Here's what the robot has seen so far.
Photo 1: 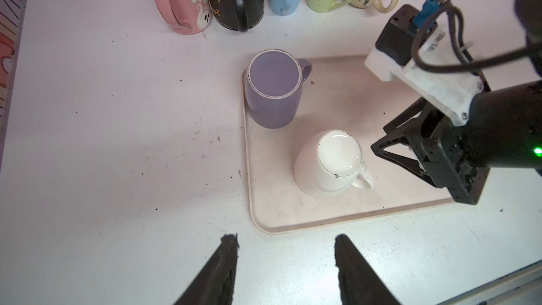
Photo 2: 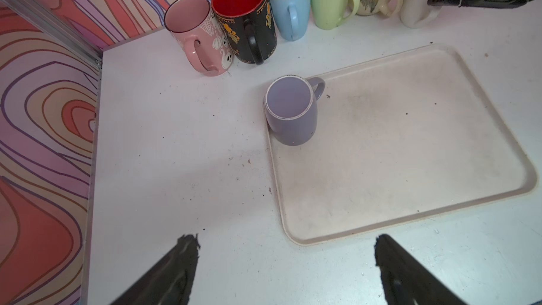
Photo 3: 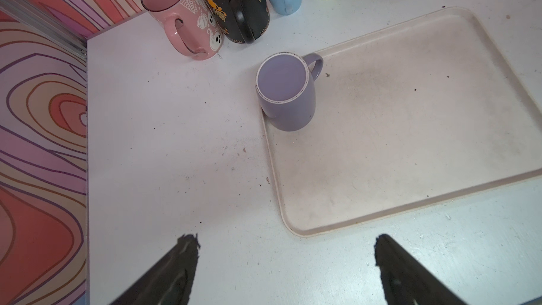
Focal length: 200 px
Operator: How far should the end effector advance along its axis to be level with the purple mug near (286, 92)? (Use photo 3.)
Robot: around 0.193 metres
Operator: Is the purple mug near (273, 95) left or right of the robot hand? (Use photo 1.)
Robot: left
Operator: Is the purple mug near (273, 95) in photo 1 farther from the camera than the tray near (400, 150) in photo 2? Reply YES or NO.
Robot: NO
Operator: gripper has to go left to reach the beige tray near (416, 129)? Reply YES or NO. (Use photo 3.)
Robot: NO
